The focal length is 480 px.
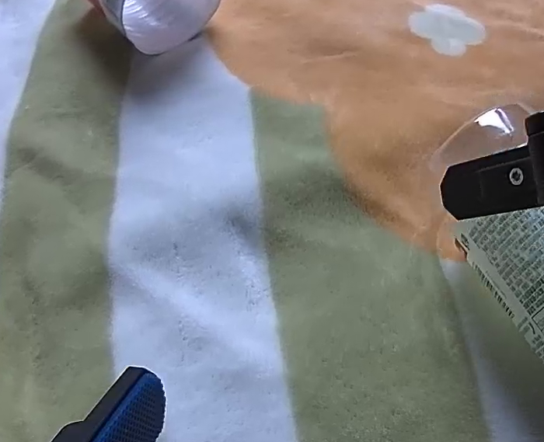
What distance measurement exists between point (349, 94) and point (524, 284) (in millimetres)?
133

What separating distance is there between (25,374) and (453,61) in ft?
0.88

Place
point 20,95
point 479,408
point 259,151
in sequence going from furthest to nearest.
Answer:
point 20,95 → point 259,151 → point 479,408

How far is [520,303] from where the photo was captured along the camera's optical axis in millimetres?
145

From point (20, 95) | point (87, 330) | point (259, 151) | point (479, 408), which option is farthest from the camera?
point (20, 95)

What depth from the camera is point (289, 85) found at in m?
0.24

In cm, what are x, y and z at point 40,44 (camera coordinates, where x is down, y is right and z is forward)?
(-11.4, -15.7, 27.5)

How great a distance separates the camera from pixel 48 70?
0.26 m

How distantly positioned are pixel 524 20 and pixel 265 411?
271 millimetres

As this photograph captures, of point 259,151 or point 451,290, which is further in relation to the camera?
point 259,151

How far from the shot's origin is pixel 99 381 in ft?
0.58

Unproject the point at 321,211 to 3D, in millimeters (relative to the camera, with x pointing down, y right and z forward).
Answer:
(-4, 21, 207)

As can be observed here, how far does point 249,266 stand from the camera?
0.647ft

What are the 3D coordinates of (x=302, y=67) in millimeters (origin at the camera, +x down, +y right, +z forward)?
(-81, 14, 246)

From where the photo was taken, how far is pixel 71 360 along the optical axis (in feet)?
0.60

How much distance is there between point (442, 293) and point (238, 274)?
85 millimetres

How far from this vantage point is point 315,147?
0.719 ft

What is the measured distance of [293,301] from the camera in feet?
0.62

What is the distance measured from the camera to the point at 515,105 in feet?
0.74

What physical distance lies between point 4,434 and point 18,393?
2.0cm

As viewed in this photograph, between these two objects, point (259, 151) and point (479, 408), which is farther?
point (259, 151)

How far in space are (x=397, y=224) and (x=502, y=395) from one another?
8.6 cm

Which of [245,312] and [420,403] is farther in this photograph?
[245,312]
